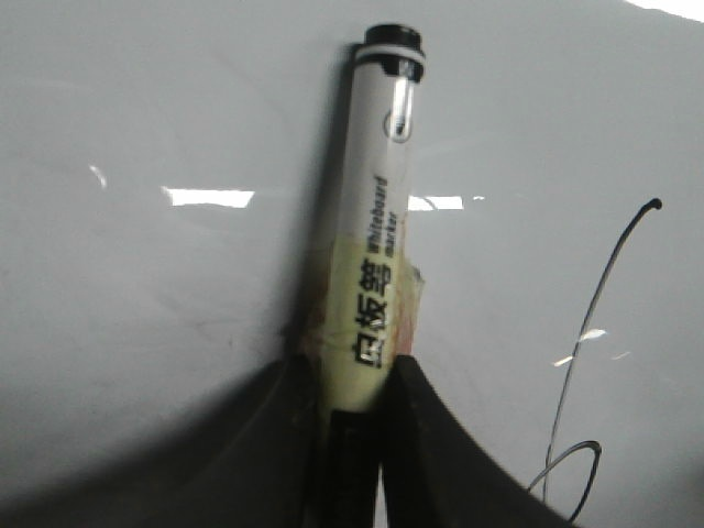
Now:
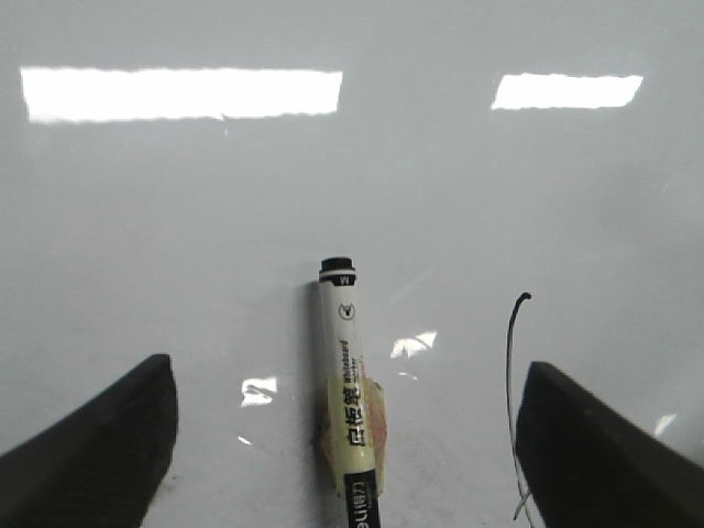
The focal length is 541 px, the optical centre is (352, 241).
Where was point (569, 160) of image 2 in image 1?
out of view
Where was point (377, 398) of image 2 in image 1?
[411, 294]
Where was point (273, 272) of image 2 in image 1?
[294, 17]
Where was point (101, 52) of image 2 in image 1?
out of view
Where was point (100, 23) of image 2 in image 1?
out of view
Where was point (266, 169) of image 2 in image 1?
out of view
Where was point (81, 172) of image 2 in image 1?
out of view
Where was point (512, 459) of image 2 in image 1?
[553, 419]
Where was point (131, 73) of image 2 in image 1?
out of view
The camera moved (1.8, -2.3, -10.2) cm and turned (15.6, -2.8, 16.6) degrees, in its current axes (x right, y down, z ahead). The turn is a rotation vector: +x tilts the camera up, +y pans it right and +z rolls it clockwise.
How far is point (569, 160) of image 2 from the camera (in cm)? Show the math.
Match in image 1: out of view, so can't triangulate
Depth by eye ≈ 31.8 cm
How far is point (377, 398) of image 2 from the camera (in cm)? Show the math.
Match in image 1: (411, 294)
Lens distortion: small
With the camera's turn undone = (411, 294) rotated by (-15.6, 2.8, -16.6) degrees = (478, 424)
Disparity in x = 478 - 377 = 101 px
Pixels from centre = 478 - 352 = 126 px
Depth = (focal length · move right - pixels from centre · move ahead) / disparity = (541 · 1.8 - 126 · (-10.2)) / 101 = (973.8 - (-1285.2)) / 101 = 2259 / 101 = 22.4 cm
